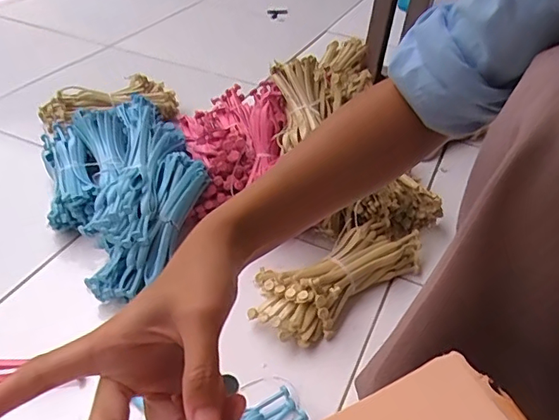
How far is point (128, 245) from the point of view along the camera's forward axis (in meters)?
0.584

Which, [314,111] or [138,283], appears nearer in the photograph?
[138,283]

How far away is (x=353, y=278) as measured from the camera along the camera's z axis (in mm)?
604

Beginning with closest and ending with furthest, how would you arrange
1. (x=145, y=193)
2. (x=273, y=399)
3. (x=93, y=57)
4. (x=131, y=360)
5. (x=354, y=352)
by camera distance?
(x=131, y=360)
(x=273, y=399)
(x=354, y=352)
(x=145, y=193)
(x=93, y=57)

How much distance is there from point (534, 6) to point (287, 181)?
16.3cm

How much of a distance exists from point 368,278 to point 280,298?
11.7 centimetres

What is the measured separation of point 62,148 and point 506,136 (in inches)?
24.85

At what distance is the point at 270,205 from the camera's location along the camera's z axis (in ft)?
1.014

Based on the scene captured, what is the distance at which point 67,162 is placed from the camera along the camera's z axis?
2.329ft

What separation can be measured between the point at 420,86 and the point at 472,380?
182mm

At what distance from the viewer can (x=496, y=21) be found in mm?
273

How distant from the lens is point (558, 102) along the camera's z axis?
233 millimetres

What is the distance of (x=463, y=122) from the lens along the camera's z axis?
1.107 ft

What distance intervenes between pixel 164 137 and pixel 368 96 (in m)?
0.398

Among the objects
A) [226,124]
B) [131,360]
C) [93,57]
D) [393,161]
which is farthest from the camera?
[93,57]

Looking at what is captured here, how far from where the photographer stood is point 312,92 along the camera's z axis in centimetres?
66.7

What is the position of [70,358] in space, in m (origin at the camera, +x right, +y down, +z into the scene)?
(-0.095, 0.067, 0.229)

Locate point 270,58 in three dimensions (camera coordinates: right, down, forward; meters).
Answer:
(-0.033, -0.541, 1.804)

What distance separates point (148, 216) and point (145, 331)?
383mm

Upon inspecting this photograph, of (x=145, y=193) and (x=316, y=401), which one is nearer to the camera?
(x=316, y=401)

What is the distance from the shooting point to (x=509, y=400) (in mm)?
253

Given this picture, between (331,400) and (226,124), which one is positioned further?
(226,124)

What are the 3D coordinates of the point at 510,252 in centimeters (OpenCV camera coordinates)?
(12.3, 2.2, 27.0)
